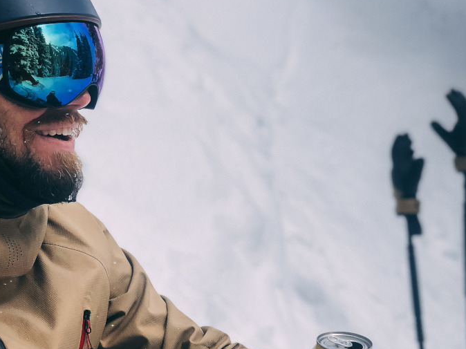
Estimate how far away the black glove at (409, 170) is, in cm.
358.4
